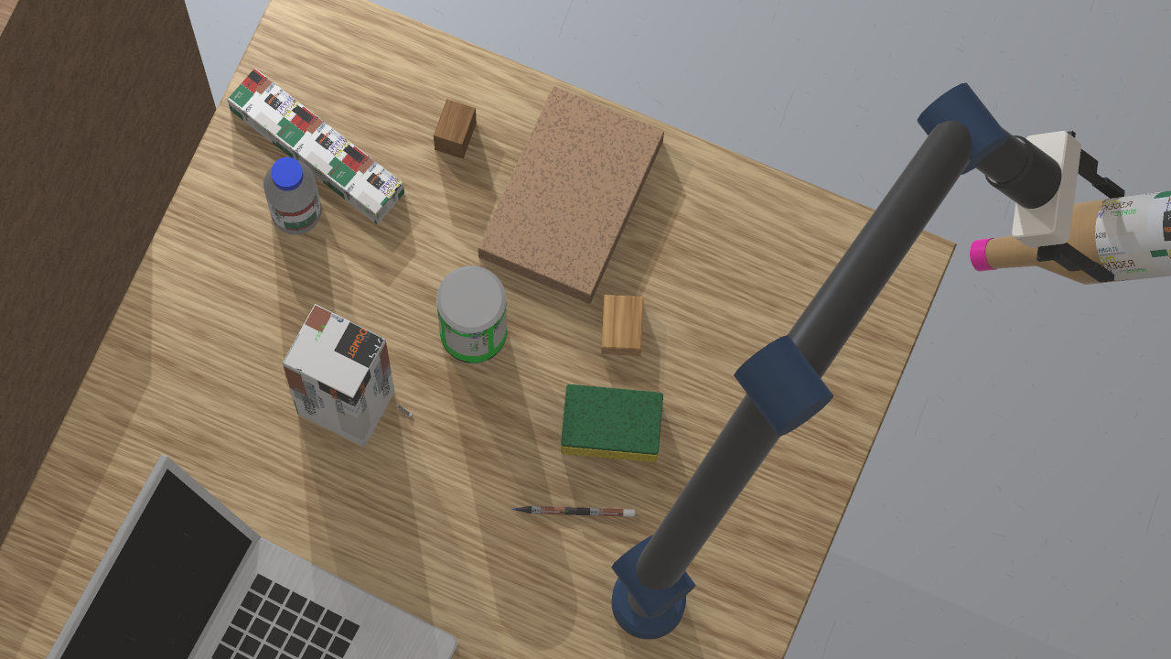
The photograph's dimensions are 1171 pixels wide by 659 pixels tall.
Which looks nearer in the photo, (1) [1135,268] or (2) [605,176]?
(1) [1135,268]

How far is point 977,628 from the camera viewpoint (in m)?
3.798

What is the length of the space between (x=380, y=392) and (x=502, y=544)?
0.631 ft

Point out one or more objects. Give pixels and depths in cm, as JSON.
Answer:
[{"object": "block", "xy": [455, 128], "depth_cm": 305.5}]

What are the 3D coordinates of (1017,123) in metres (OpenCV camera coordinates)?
(0.556, -0.265, 3.975)

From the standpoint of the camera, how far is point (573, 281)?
3.028 m

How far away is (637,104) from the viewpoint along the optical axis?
3973 mm

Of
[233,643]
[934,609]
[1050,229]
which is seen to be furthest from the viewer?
[934,609]

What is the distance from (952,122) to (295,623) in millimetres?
816

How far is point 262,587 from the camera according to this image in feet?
9.715

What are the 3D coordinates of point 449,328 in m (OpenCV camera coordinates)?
(-0.129, -0.001, 2.934)

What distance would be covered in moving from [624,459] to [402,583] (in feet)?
0.811

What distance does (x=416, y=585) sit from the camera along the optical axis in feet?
9.768

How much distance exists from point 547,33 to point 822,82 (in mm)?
361

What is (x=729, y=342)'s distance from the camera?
3.047m

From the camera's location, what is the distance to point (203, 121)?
3.731 metres

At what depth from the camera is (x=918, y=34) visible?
4005 mm

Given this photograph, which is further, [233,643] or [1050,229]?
[233,643]
